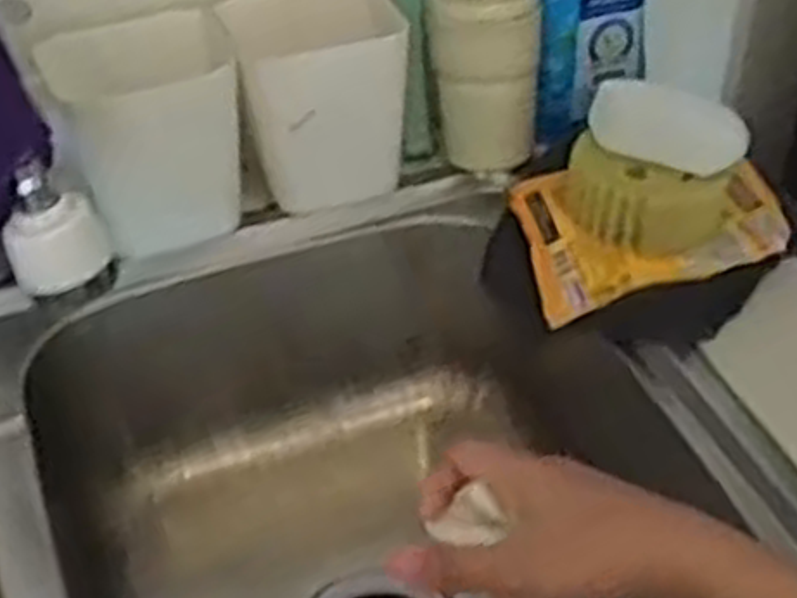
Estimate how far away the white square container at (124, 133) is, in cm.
82.9
